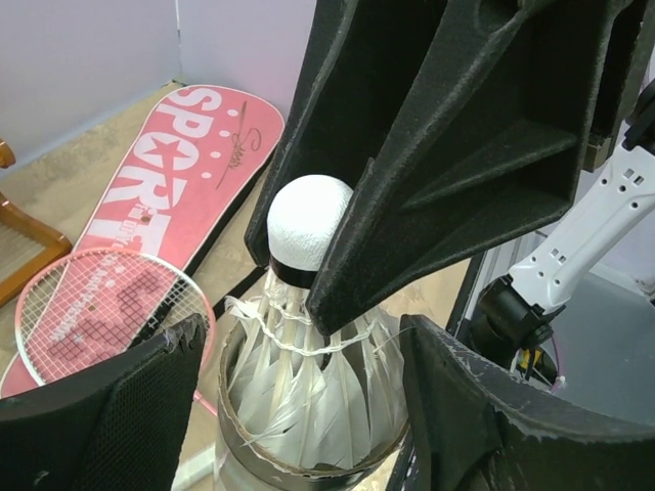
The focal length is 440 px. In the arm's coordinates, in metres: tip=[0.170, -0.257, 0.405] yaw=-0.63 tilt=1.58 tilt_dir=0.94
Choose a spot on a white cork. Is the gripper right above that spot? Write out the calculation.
White cork: at (307, 207)
Going straight down, the gripper lands at: (310, 323)
Error right in the picture ≈ -0.007 m
Error up in the picture ≈ 0.000 m
Picture right, in the arm's axes = (cos(yaw), sin(yaw)) = (cos(-0.63), sin(-0.63)) = (0.808, -0.589)
Picture up, in the arm's axes = (-sin(yaw), cos(yaw)) = (0.589, 0.808)
Move = error right * picture right + error up * picture up = -0.007 * (0.808, -0.589) + 0.000 * (0.589, 0.808) = (-0.006, 0.004) m
Target = tip + move = (0.170, -0.257) + (-0.006, 0.004) = (0.164, -0.253) m
Length of the move = sqrt((-0.006)^2 + 0.004^2) = 0.007 m
Lined up (within 0.02 m)? 0.007 < 0.02, so yes
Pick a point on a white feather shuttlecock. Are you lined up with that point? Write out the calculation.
White feather shuttlecock: at (313, 384)
Going straight down, the gripper lands at: (310, 323)
Error right in the picture ≈ 0.001 m
Error up in the picture ≈ -0.025 m
Picture right, in the arm's axes = (cos(yaw), sin(yaw)) = (cos(-0.63), sin(-0.63)) = (0.808, -0.589)
Picture up, in the arm's axes = (-sin(yaw), cos(yaw)) = (0.589, 0.808)
Move = error right * picture right + error up * picture up = 0.001 * (0.808, -0.589) + (-0.025) * (0.589, 0.808) = (-0.014, -0.021) m
Target = tip + move = (0.170, -0.257) + (-0.014, -0.021) = (0.156, -0.278) m
Length of the move = sqrt((-0.014)^2 + (-0.021)^2) = 0.025 m
Lined up (within 0.02 m)? 0.025 >= 0.02, so no
